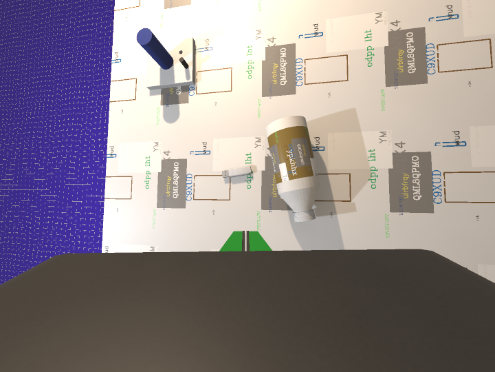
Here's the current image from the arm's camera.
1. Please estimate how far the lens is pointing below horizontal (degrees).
79 deg
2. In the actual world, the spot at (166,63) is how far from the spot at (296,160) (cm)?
28.9 cm
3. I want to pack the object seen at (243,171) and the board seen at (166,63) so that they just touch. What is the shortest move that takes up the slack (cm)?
16.8 cm
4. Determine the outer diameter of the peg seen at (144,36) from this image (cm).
2.7 cm
